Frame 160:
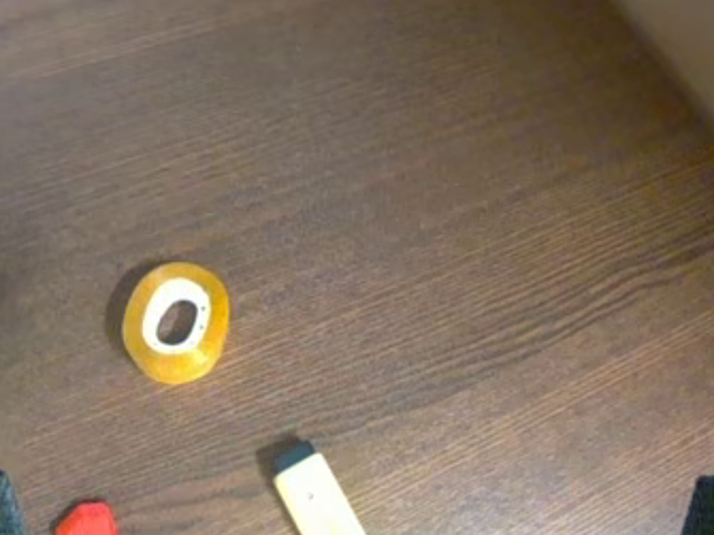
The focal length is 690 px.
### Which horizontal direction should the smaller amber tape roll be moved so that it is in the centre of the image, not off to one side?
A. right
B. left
A. right

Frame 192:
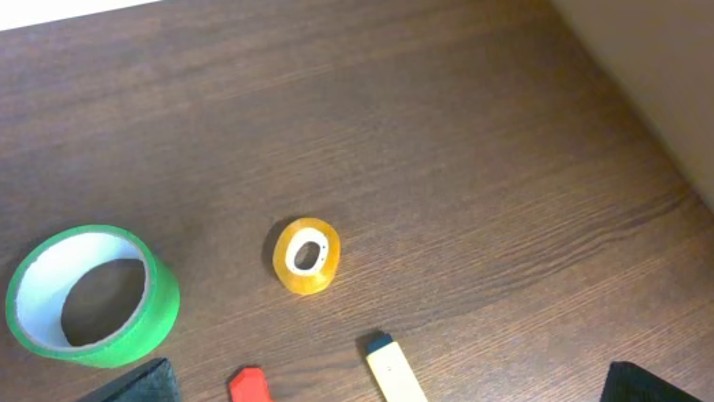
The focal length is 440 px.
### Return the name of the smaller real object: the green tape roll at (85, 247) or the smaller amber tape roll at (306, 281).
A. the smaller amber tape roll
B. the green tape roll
A. the smaller amber tape roll

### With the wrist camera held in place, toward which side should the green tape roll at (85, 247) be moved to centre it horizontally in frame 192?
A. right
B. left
A. right

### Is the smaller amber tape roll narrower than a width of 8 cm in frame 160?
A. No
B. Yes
B. Yes

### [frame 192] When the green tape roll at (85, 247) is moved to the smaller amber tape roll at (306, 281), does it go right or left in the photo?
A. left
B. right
B. right

